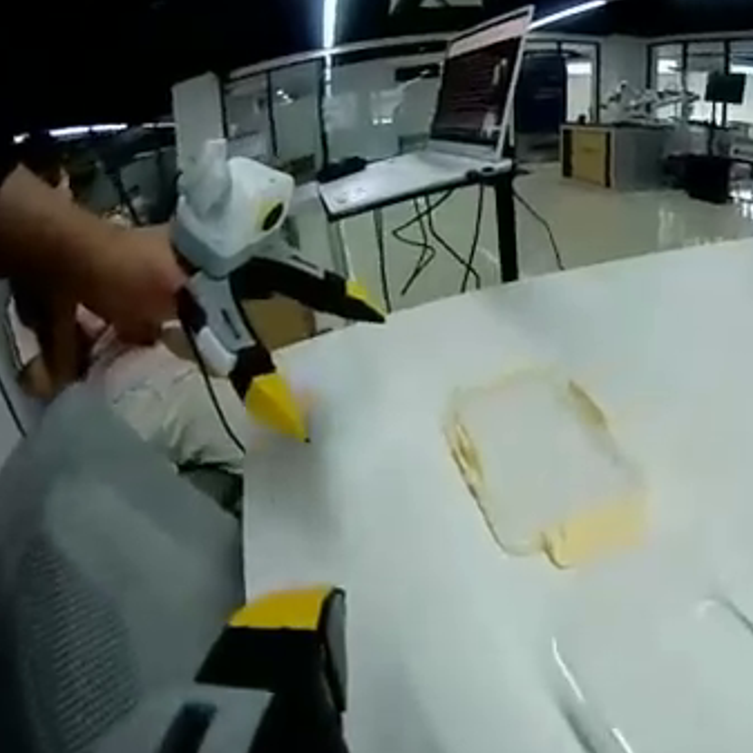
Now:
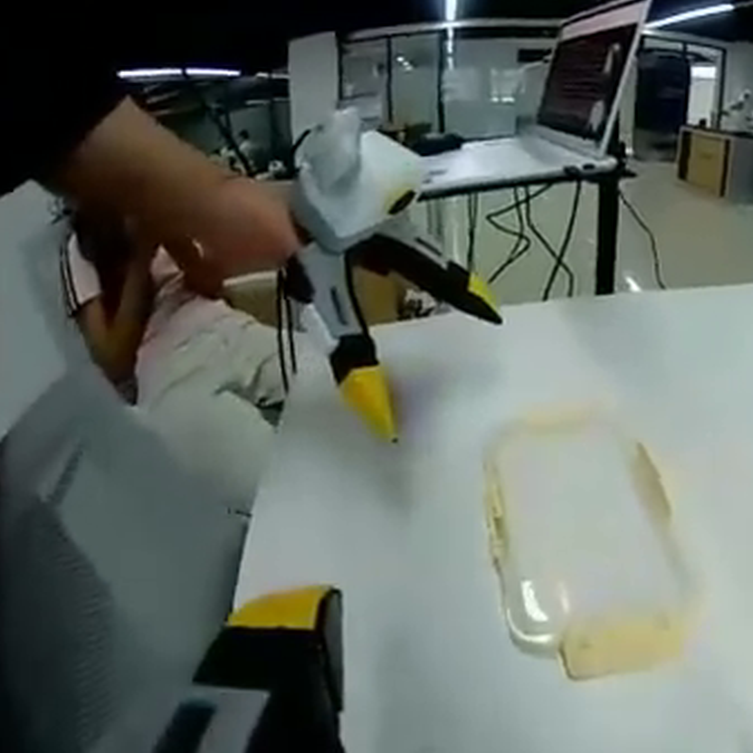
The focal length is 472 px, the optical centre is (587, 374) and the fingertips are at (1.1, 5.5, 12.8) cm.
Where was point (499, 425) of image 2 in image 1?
[450, 396]
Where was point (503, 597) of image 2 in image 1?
[485, 517]
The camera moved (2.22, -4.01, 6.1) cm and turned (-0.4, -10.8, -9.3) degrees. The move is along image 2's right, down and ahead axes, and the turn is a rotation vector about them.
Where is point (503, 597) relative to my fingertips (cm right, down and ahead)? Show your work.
Same point in image 1: (485, 517)
Lens distortion: too large to triangulate
Estimated depth ≈ 23.6 cm
Right of the camera ≈ -4.6 cm
Down from the camera ≈ 12.3 cm
From the fingertips = (right, down, depth) - fingertips = (-4.6, 12.3, 23.6) - (1.1, 5.5, 12.8) = (-5.7, 6.8, 10.8) cm
Between the fingers? no
